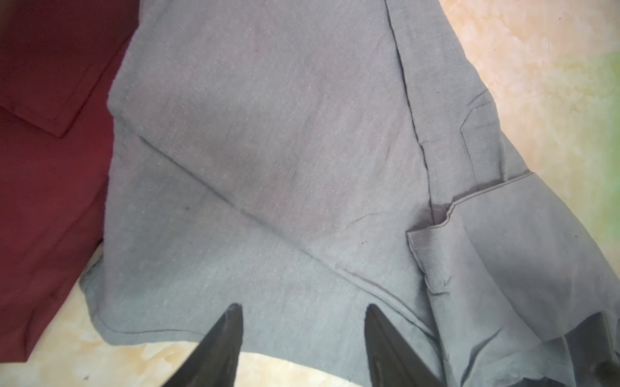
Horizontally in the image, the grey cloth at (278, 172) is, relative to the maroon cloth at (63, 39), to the right.
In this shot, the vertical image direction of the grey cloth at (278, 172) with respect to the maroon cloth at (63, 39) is down.
